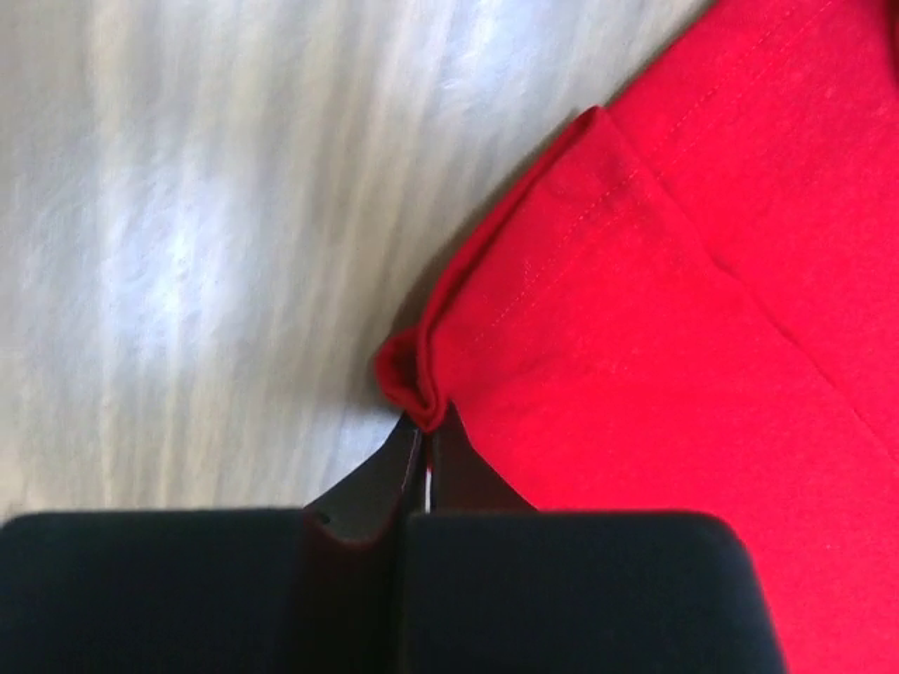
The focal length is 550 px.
The red cloth near <663, 330> sits 0.07 m from the gripper's fingertips.
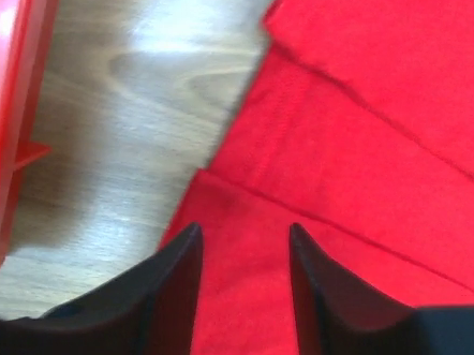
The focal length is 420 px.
The red cloth near <416, 123> sits 0.10 m from the gripper's fingertips.
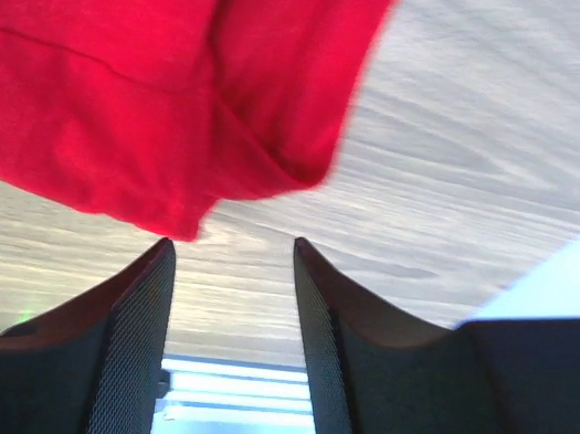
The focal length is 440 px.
The red cloth near <141, 73> sits 0.06 m from the gripper's fingertips.
